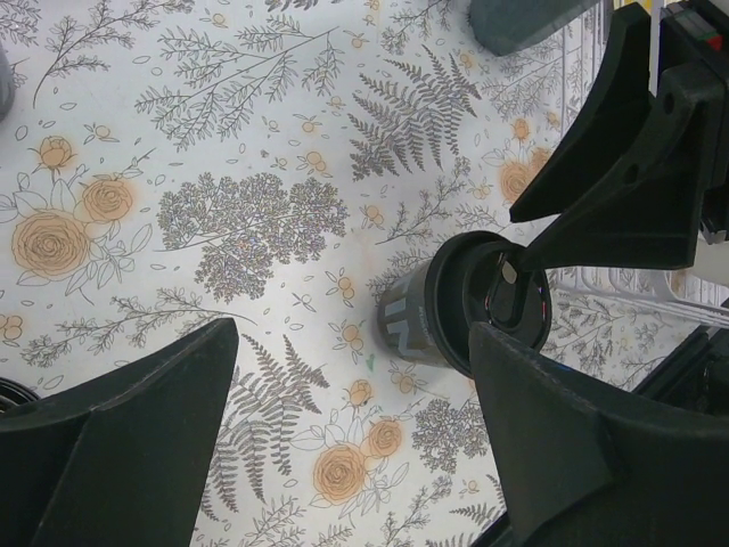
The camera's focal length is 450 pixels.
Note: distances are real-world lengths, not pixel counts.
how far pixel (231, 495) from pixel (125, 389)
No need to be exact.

about 24 cm

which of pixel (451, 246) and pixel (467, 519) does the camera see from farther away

pixel (467, 519)

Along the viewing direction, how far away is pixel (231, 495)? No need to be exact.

about 29 cm

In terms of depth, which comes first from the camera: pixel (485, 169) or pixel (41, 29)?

pixel (41, 29)

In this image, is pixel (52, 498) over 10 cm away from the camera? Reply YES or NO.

NO

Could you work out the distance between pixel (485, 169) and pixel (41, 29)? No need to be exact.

about 34 cm

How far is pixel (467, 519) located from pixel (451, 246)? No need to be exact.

about 23 cm

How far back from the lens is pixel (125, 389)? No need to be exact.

about 9 cm

